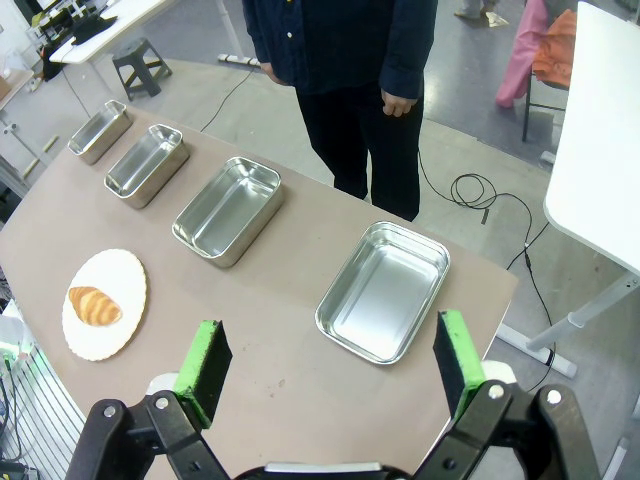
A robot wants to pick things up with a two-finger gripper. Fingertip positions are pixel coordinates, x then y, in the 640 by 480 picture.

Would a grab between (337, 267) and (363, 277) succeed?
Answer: Yes

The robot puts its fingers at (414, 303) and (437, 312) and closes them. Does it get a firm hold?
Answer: Yes

